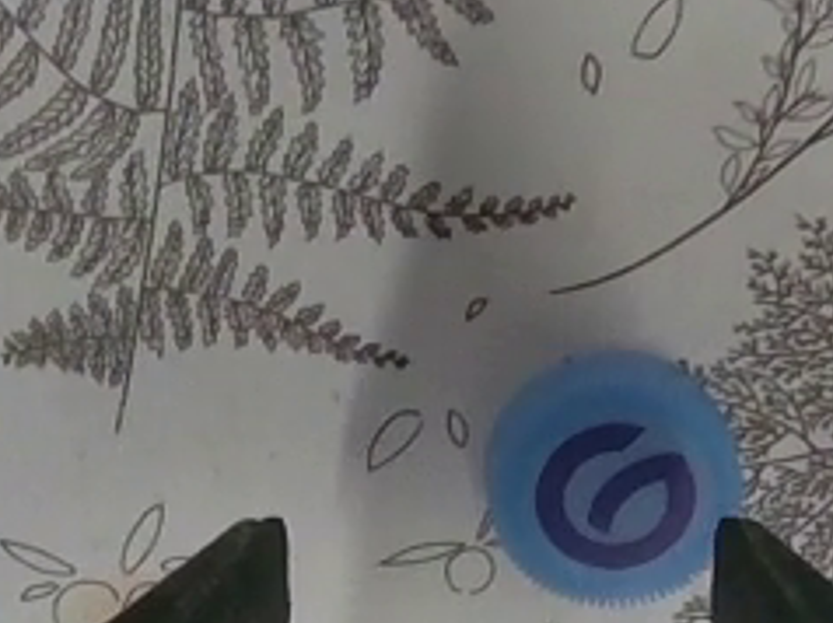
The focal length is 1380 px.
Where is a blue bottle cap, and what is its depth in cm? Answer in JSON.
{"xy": [614, 470], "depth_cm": 16.9}
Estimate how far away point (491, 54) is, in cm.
15.6
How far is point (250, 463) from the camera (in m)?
0.174
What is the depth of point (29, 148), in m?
0.160
